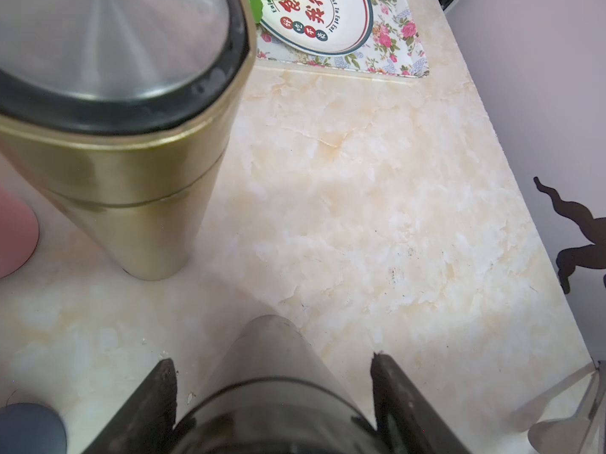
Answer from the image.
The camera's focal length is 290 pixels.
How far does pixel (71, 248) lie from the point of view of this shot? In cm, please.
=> The camera is 20.8 cm from pixel (71, 248).
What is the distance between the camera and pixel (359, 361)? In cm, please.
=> It's 30.2 cm away.
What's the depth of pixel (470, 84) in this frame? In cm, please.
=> Roughly 52.4 cm from the viewpoint.
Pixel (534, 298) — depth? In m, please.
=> The depth is 0.447 m.
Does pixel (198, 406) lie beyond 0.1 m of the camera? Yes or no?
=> no
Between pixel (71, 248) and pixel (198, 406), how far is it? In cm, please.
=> roughly 20.6 cm
